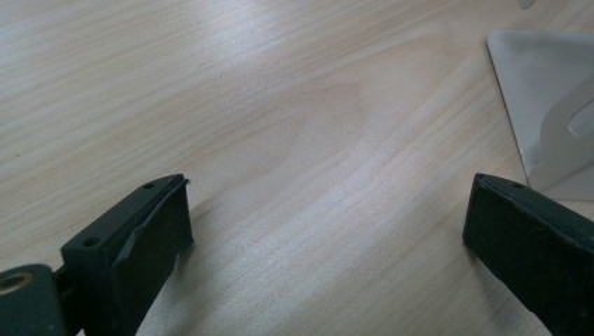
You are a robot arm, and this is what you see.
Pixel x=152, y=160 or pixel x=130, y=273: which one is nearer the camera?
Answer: Pixel x=130, y=273
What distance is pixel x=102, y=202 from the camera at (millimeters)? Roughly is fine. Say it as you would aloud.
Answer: One hundred six millimetres
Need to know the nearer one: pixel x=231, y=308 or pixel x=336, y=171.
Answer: Pixel x=231, y=308
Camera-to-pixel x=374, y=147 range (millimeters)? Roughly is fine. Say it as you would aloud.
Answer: One hundred sixteen millimetres
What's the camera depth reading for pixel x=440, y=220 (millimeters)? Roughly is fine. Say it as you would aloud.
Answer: One hundred three millimetres
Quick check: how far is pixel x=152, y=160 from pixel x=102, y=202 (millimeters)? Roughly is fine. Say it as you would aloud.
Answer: Twenty-two millimetres
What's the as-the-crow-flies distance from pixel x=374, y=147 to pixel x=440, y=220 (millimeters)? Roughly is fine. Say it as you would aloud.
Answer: Thirty-five millimetres
